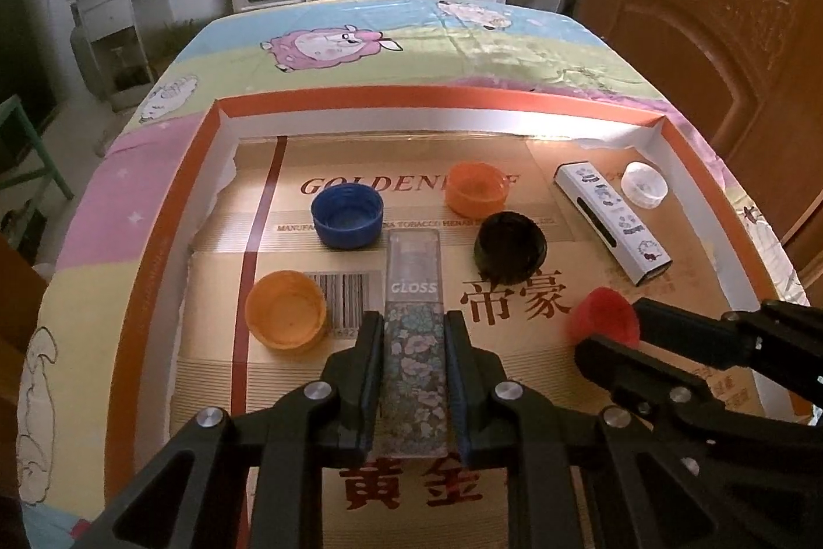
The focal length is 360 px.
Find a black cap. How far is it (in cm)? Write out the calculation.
Position in the image: (511, 241)
Opposite edges: (476, 238), (543, 261)
Apparent span = sqrt((543 - 476)**2 + (261 - 238)**2) = 71 px
Actual span ~ 3.0 cm
Distance from the camera = focal length * actual span / apparent span = 360 * 3.0 / 71 = 15.2 cm
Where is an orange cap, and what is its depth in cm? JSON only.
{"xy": [285, 307], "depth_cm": 12.3}
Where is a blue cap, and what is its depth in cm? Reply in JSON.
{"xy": [349, 210], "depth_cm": 15.1}
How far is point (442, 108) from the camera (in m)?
0.195
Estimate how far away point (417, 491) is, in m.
0.097
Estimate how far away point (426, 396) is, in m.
0.099
